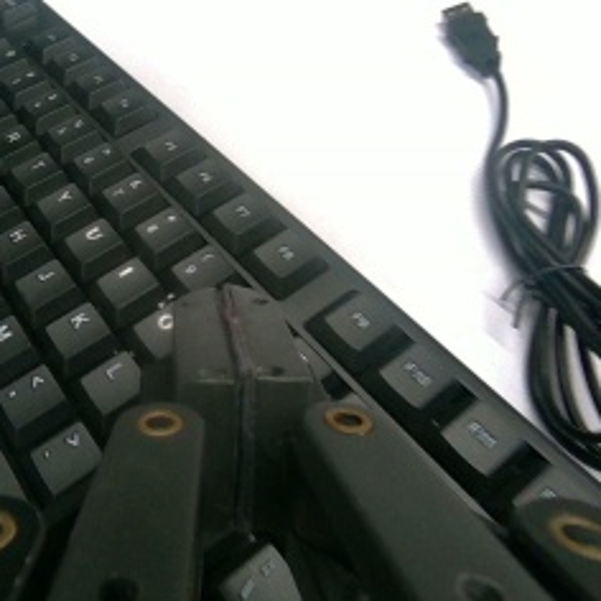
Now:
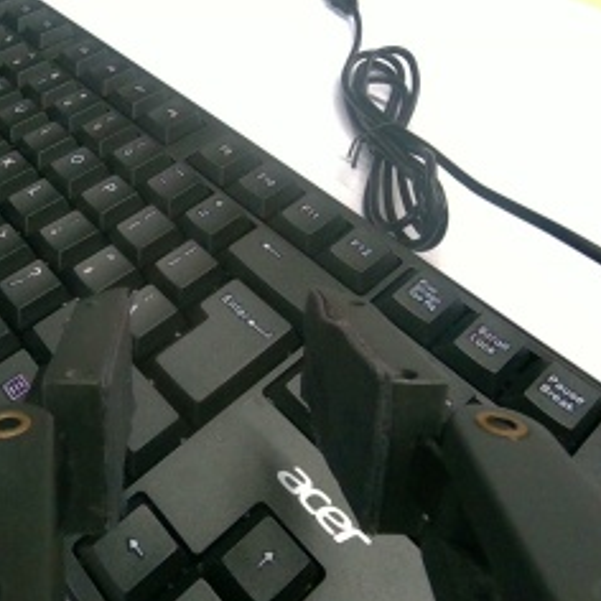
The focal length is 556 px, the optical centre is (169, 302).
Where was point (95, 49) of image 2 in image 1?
[185, 145]
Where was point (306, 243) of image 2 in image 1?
[478, 487]
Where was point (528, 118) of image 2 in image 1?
out of view
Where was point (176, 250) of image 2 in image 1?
hidden
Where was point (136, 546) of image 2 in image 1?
out of view
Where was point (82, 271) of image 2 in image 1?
hidden
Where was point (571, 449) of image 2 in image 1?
out of view
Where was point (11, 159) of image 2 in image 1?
[83, 316]
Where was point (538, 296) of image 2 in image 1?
out of view
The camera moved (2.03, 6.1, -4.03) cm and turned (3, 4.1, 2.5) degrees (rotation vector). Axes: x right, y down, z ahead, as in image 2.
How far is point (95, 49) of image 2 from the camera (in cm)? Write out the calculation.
Same point in image 1: (185, 145)
Lens distortion: small
Without the rotation = (185, 145) rotated by (-3, -4.1, -2.5) degrees = (139, 176)
Shift in y = 176 - 49 = 127 px
Pixels from centre = 176 - 302 = -126 px
Depth = (focal length * move down - pixels from centre * move ahead) / shift = (556 * 6.1 - (-126) * (-4.03)) / 127 = (3391.6 - 507.78) / 127 = 2883.82 / 127 = 22.7 cm
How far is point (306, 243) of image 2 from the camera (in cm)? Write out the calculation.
Same point in image 1: (478, 487)
Lens distortion: small
Without the rotation = (478, 487) rotated by (-3, -4.1, -2.5) degrees = (441, 500)
Shift in y = 500 - 243 = 257 px
Pixels from centre = 500 - 302 = 198 px
Depth = (focal length * move down - pixels from centre * move ahead) / shift = (556 * 6.1 - 198 * (-4.03)) / 257 = (3391.6 - (-797.94)) / 257 = 4189.54 / 257 = 16.3 cm
